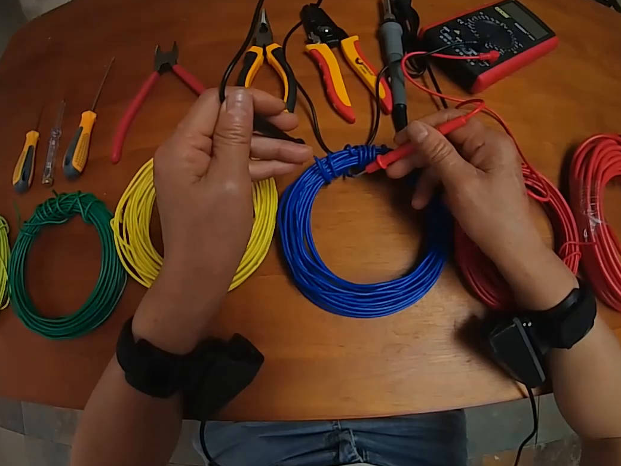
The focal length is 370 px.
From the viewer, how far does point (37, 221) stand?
28.8cm

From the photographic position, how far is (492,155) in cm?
21.7

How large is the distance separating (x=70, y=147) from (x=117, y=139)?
0.05 metres

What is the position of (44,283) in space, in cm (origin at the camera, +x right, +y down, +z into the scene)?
(-26.8, 4.0, 29.7)

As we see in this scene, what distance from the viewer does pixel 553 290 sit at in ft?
0.69

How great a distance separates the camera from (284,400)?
0.26m

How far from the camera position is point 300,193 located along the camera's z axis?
0.945ft

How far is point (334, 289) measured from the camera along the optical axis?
263 millimetres

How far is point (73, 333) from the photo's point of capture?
0.883ft

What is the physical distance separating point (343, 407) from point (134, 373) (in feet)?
0.52

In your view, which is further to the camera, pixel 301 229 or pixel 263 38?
pixel 263 38

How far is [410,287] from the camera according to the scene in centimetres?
27.1

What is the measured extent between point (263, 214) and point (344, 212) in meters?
0.07

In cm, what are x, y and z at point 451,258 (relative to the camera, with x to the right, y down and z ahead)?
(11.5, 1.8, 28.6)

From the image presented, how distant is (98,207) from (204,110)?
0.17 metres

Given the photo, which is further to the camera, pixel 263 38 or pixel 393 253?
pixel 263 38

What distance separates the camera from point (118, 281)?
0.934ft

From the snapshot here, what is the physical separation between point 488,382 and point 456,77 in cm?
29.4

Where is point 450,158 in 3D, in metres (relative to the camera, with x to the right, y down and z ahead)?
(0.092, -0.051, 0.229)

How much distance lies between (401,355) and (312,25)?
341 millimetres
